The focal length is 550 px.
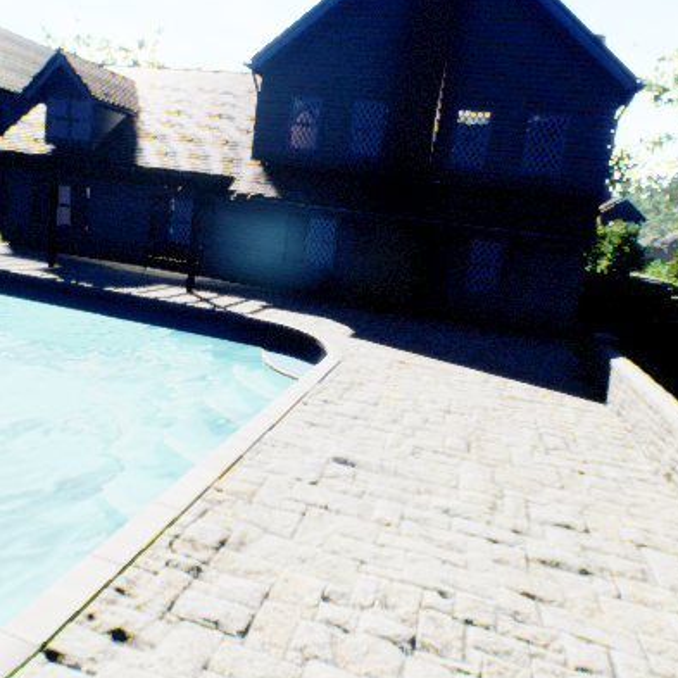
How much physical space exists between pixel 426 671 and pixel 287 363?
8.76 metres

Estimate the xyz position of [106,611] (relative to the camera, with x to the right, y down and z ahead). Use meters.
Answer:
(-1.53, 1.78, 3.57)

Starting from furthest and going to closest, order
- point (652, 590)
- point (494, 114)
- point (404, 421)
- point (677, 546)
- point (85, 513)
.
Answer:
point (494, 114) → point (85, 513) → point (404, 421) → point (677, 546) → point (652, 590)

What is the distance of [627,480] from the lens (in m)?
7.02

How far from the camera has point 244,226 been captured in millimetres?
18041

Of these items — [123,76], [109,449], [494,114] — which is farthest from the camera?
[123,76]

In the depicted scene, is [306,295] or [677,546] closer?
[677,546]

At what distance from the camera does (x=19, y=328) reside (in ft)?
48.8

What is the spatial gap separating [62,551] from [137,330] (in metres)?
7.12

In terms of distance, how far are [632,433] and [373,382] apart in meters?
3.93

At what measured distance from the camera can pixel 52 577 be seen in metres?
7.28

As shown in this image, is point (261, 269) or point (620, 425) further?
point (261, 269)

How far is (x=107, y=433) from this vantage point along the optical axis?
1112cm

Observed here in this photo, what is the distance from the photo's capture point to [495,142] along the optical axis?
624 inches

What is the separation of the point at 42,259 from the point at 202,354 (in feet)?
27.1

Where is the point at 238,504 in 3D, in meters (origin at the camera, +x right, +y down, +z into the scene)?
(-0.94, 1.52, 5.07)

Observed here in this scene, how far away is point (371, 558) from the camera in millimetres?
4618

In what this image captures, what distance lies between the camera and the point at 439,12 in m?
15.0

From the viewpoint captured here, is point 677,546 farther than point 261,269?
No

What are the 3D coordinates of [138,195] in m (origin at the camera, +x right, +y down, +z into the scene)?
(-7.04, -5.03, 18.72)

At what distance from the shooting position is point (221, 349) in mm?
13529

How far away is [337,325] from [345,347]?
2.27 meters

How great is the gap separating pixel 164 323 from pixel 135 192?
738 cm
